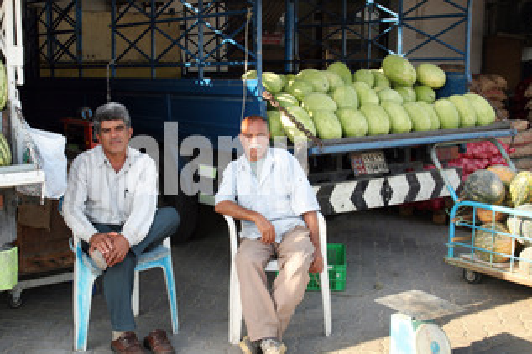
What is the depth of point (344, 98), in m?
6.11
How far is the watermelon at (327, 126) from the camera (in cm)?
562.1
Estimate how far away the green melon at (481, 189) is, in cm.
533.2
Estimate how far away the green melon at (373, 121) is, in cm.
594.5
